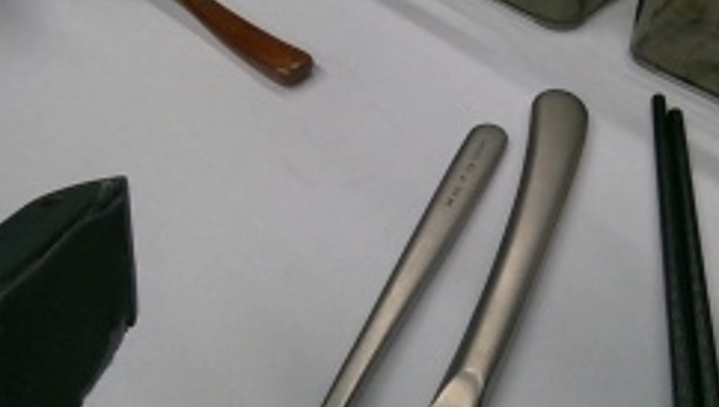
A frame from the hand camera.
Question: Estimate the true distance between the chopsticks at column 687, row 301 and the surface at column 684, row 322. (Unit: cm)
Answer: approximately 0.6cm

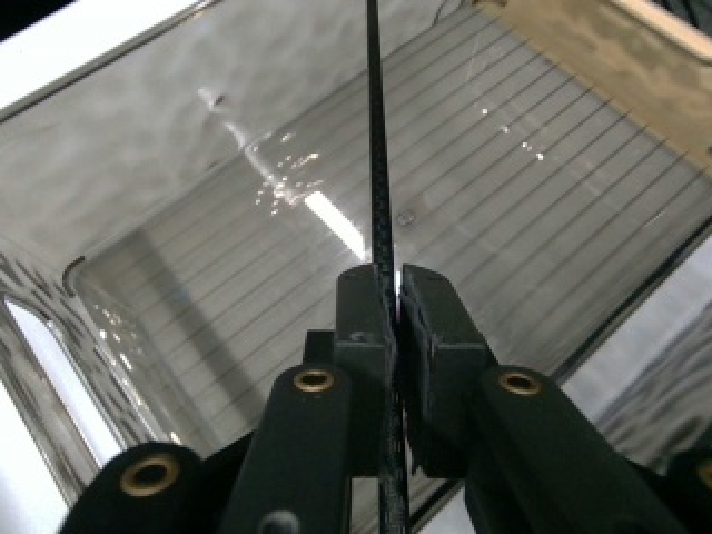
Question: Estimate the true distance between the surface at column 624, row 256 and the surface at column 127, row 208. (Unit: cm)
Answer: approximately 20.6cm

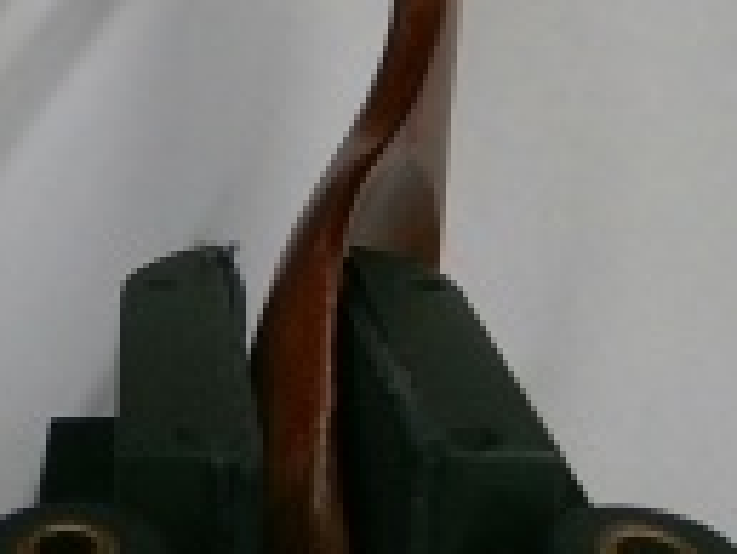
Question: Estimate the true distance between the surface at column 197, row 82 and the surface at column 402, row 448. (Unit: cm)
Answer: approximately 13.0cm

